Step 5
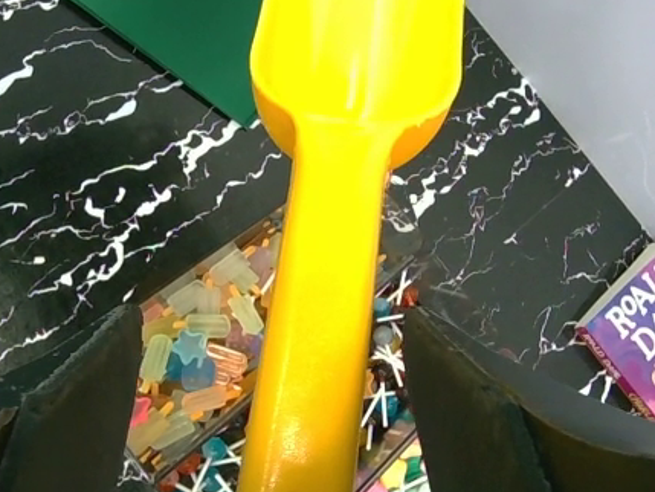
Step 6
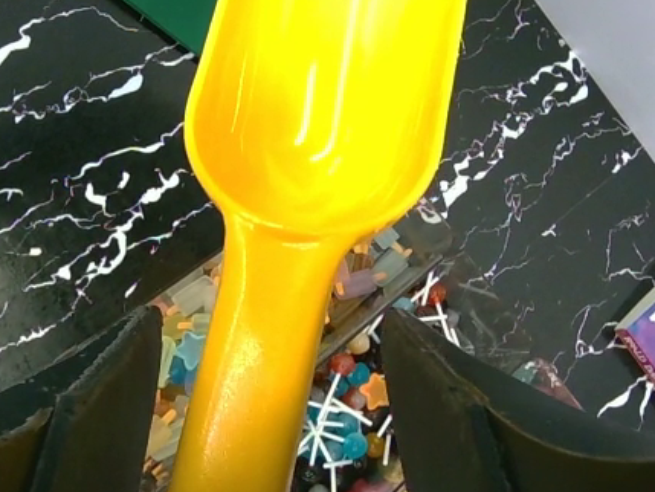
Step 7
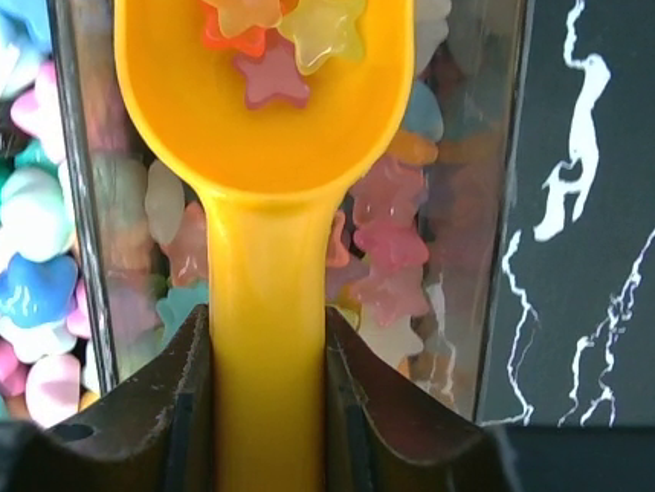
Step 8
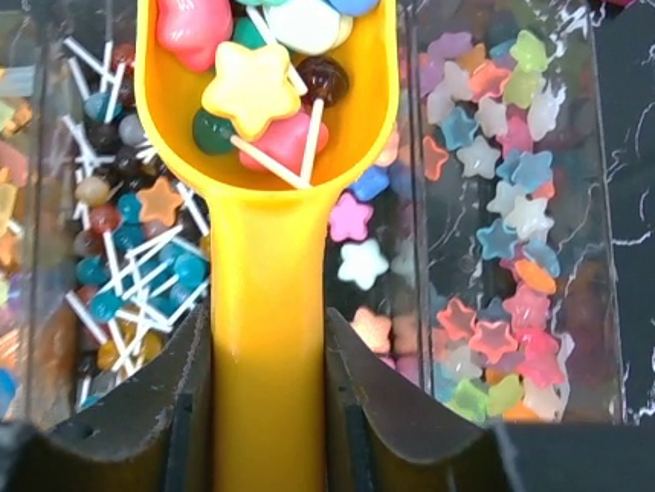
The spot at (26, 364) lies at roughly 237 millimeters from the camera.
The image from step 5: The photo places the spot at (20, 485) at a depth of 74 millimeters.
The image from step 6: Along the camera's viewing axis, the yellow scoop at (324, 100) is 151 millimeters out.
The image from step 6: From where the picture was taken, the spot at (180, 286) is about 347 millimeters away.
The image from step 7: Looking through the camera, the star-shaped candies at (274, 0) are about 100 millimeters away.
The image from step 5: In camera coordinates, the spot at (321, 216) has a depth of 141 millimeters.
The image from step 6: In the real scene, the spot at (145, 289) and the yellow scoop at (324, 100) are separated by 239 millimeters, point to point.
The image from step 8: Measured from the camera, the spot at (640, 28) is 338 millimeters away.
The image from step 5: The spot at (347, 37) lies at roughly 184 millimeters from the camera.
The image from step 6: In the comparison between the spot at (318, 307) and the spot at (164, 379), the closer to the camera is the spot at (318, 307).
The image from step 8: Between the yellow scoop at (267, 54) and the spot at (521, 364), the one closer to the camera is the yellow scoop at (267, 54).
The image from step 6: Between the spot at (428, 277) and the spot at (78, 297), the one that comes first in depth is the spot at (78, 297).
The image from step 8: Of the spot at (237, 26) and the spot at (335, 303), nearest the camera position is the spot at (237, 26).
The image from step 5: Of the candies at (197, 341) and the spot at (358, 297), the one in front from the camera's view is the spot at (358, 297).
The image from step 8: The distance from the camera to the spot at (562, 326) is 307 millimeters.
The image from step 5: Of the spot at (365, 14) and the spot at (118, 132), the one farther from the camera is the spot at (118, 132).
